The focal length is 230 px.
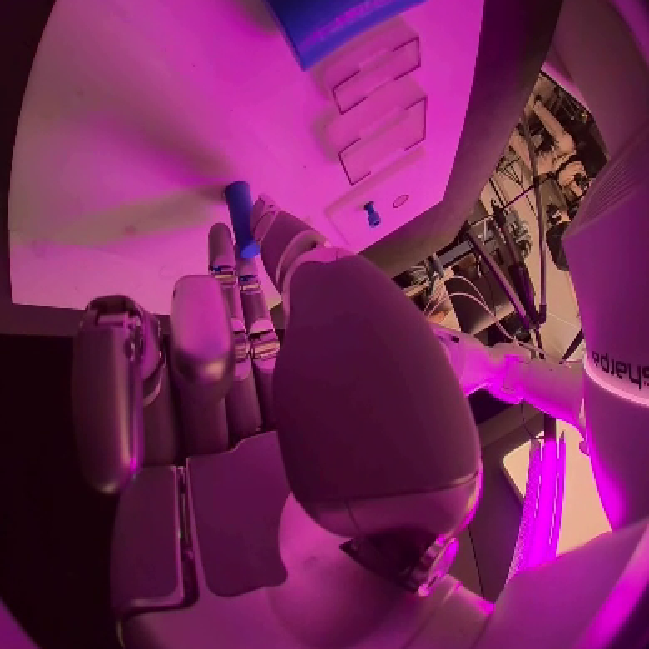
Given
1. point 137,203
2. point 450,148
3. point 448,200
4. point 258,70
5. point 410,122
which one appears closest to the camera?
point 258,70

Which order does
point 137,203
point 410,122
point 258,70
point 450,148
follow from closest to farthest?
point 258,70
point 137,203
point 410,122
point 450,148

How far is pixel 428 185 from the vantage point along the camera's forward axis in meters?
0.250

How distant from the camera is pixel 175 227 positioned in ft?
0.441

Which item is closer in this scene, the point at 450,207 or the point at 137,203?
the point at 137,203

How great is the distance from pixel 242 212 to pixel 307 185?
0.231ft

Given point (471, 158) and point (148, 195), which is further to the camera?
point (471, 158)

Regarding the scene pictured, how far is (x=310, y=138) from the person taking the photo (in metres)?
0.126

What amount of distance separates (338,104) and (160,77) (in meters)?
0.090

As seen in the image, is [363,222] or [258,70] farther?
[363,222]

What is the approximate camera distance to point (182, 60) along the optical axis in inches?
2.09

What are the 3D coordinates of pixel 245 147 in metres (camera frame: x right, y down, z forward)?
(-0.045, -0.083, 0.109)

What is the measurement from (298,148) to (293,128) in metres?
0.016

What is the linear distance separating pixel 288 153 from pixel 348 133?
4.1 centimetres

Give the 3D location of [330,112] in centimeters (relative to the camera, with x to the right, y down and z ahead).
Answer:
(0.6, -10.3, 11.3)

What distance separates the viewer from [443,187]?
0.273m

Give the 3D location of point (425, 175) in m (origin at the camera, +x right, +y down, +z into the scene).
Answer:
(0.120, -0.134, 0.223)

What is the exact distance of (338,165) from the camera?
0.527 feet

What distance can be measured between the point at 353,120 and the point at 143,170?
0.403ft

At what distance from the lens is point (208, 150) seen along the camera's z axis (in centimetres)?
9.8

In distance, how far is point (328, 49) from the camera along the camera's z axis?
0.058 meters

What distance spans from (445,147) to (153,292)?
0.330m

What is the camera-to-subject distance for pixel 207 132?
89mm
